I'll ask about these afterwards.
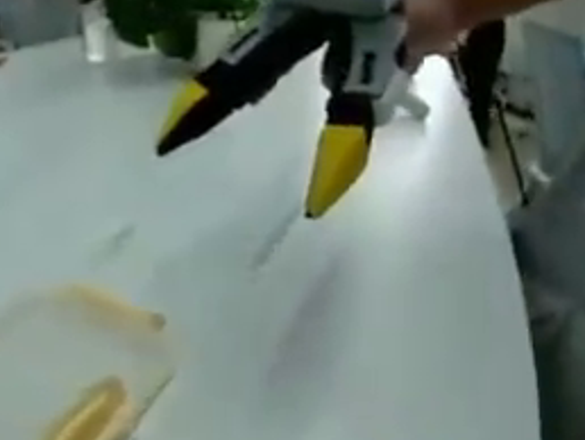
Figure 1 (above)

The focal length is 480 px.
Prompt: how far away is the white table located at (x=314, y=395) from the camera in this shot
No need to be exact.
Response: 10 inches

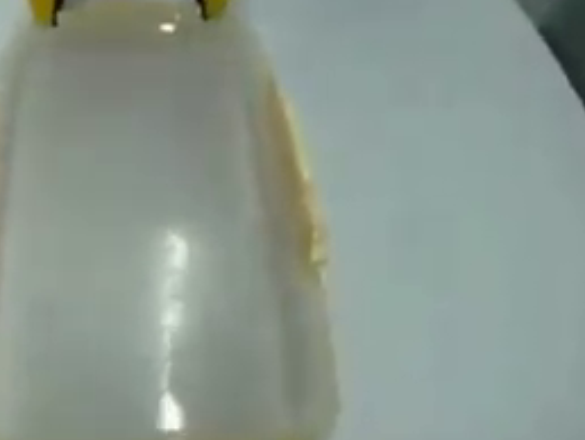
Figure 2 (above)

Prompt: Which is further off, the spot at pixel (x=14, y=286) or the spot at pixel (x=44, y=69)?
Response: the spot at pixel (x=44, y=69)

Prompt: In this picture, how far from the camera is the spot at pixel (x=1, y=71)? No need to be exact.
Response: 7 inches

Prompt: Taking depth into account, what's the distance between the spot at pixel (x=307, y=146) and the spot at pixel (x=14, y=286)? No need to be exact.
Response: 5 inches

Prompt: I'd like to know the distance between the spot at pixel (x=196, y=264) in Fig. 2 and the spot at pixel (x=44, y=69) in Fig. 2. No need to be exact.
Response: 4 inches

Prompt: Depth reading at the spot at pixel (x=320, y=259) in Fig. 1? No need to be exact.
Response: 14 inches

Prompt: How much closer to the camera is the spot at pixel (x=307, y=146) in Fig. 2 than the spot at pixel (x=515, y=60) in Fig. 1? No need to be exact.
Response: 167 inches

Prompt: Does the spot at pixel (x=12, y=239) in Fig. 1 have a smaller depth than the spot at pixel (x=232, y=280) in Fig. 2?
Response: no

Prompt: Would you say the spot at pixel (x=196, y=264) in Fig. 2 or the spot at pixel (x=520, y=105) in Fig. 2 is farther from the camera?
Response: the spot at pixel (x=520, y=105) in Fig. 2

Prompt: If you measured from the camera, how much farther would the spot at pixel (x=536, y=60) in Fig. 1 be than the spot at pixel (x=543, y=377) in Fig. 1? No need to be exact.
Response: 25 inches

